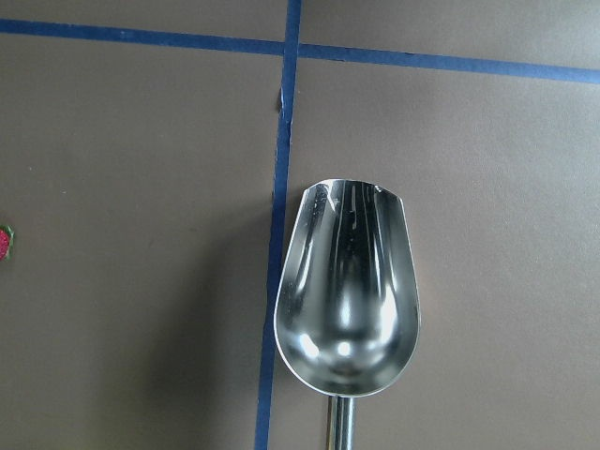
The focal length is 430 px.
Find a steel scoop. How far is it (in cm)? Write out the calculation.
Location: (347, 307)
Endpoints: (330, 403), (373, 185)
Apparent span = √((373 - 330)² + (403 - 185)²) = 222 px
True span ≈ 16.8 cm
Depth = focal length × true span / apparent span = 430 × 16.8 / 222 = 32.5 cm
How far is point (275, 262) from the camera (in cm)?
32.4
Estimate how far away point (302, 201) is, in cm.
30.6
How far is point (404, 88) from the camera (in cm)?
32.2
